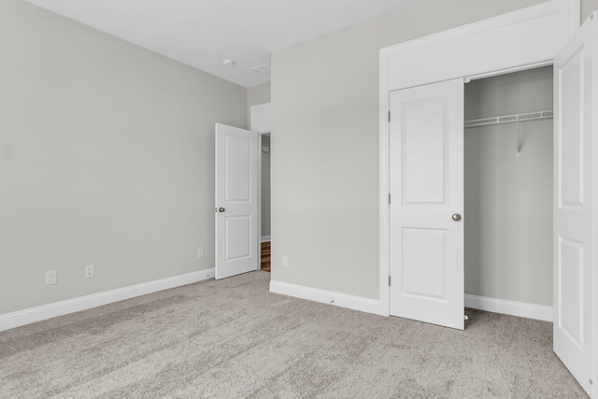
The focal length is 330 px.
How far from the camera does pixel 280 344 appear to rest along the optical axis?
2.40 meters

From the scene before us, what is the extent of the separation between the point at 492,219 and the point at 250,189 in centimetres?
313

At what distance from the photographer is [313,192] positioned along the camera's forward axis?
3572mm

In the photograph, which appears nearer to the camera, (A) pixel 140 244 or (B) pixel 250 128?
(A) pixel 140 244

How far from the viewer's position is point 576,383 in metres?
1.86

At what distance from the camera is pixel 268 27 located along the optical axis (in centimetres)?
335

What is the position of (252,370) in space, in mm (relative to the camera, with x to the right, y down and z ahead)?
(-283, 1047, 2031)

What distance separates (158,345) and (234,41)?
10.0 feet

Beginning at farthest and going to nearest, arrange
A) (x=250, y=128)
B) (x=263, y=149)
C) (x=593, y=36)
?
(x=263, y=149) → (x=250, y=128) → (x=593, y=36)

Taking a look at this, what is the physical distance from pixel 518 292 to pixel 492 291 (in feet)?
0.65

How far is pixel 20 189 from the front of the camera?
2846mm

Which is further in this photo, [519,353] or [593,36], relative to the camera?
[519,353]

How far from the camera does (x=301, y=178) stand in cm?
367

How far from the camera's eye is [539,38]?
7.88ft

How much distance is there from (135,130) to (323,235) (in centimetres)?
241

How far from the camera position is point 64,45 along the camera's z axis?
3146 millimetres

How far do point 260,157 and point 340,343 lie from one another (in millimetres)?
3323

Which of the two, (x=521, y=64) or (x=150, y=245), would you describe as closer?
(x=521, y=64)

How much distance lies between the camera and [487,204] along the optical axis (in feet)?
10.3

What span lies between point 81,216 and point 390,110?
10.3ft

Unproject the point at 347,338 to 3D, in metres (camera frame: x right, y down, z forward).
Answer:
(0.36, 1.05, 2.50)

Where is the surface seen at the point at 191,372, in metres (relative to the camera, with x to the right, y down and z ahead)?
(-0.65, 1.05, 2.01)

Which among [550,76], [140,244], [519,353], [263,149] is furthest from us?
[263,149]
